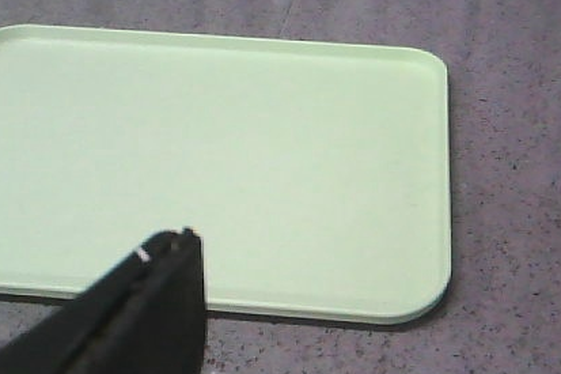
(1) how much further does the gripper need to advance to be level with the light-green tray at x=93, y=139
No need to be exact. Answer in a sentence.
Solution: That'd be 31 cm.
(2) The light-green tray sits on which side of the fingers, left or right? Tell me briefly.
Solution: Easy: left.
